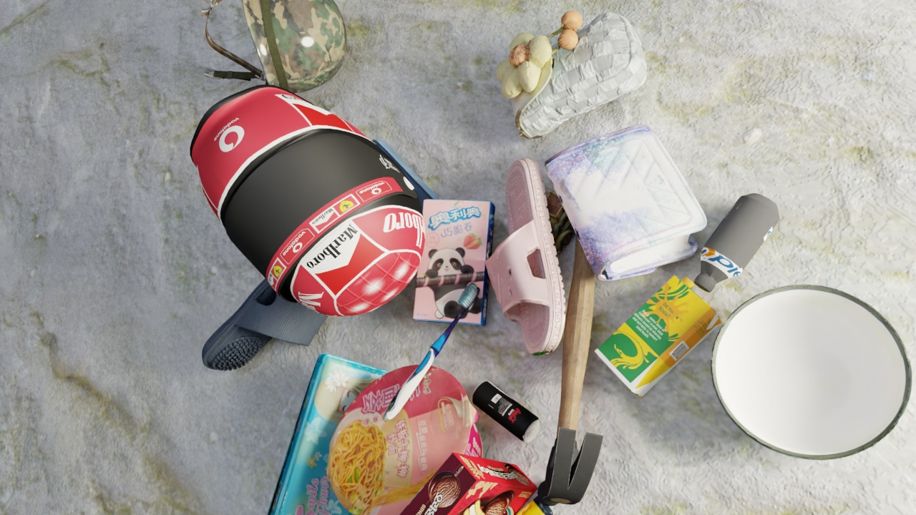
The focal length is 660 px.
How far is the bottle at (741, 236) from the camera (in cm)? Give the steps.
Edge pixels: (767, 197), (701, 289)
True size across the view ≈ 11.6 cm
Apparent size = √((767 − 701)² + (289 − 197)²) = 113 px
Depth = focal length × true size ÷ apparent size = 660 × 11.6 ÷ 113 = 67.8 cm
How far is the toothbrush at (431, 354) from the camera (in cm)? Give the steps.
Edge pixels: (476, 285), (388, 420)
True size across the view ≈ 18.3 cm
Apparent size = √((476 − 388)² + (420 − 285)²) = 161 px
Depth = focal length × true size ÷ apparent size = 660 × 18.3 ÷ 161 = 75.0 cm
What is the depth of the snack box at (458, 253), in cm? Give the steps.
Edge pixels: (459, 200), (448, 322)
True size across the view ≈ 15.3 cm
Apparent size = √((459 − 448)² + (322 − 200)²) = 122 px
Depth = focal length × true size ÷ apparent size = 660 × 15.3 ÷ 122 = 82.8 cm
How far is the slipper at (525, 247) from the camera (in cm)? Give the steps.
Edge pixels: (514, 161), (550, 352)
True size across the view ≈ 22.4 cm
Apparent size = √((550 − 514)² + (352 − 161)²) = 194 px
Depth = focal length × true size ÷ apparent size = 660 × 22.4 ÷ 194 = 76.2 cm
